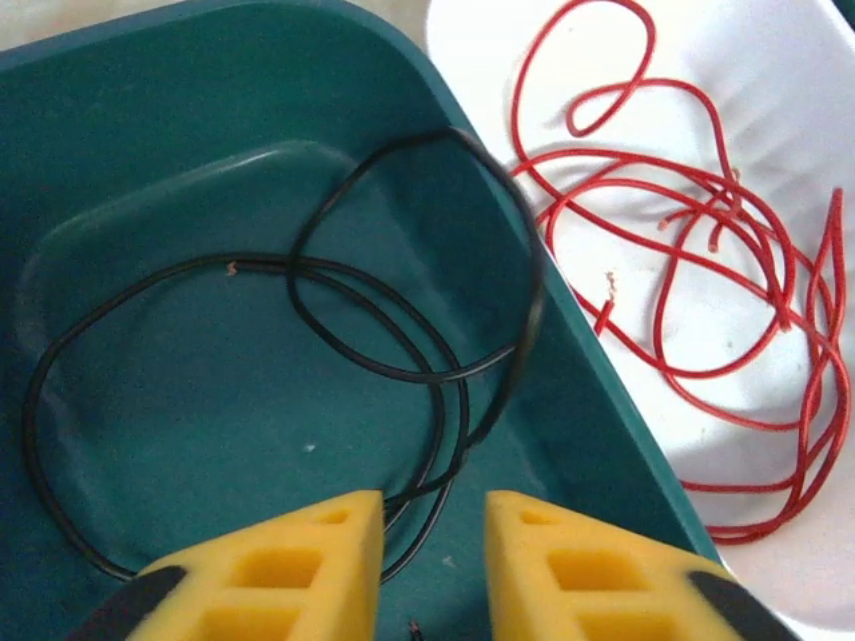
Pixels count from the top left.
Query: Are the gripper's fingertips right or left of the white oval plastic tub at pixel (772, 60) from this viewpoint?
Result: left
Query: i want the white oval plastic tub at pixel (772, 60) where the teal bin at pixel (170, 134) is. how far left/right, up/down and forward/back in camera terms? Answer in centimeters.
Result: left 23.2, down 4.7, back 4.4
